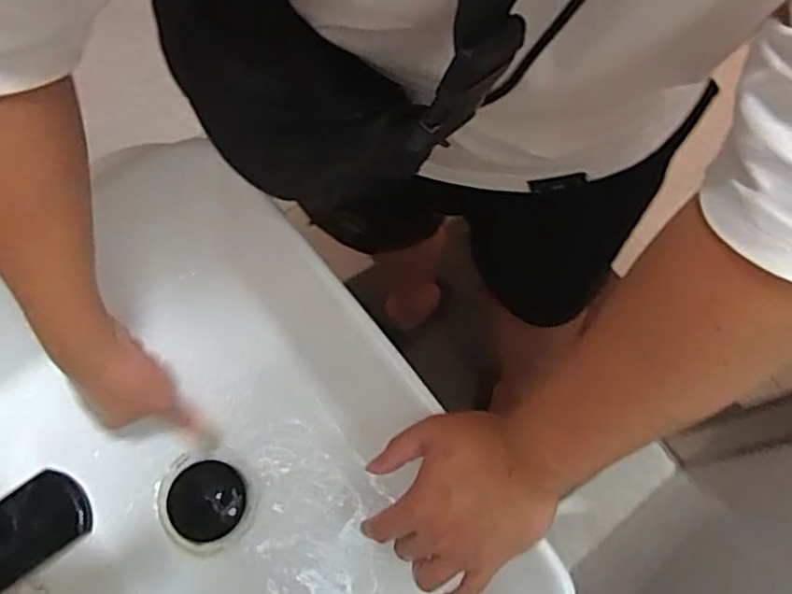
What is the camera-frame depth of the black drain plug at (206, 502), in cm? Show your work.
Edge pixels: (205, 460), (205, 543)
Actual span across the line of sight ≈ 6.9 cm
Span in the image = 543 − 460 = 83 px
Focal length ≈ 640 px
Depth = focal length × actual span / span in the image = 640 × 6.9 / 83 = 53.2 cm
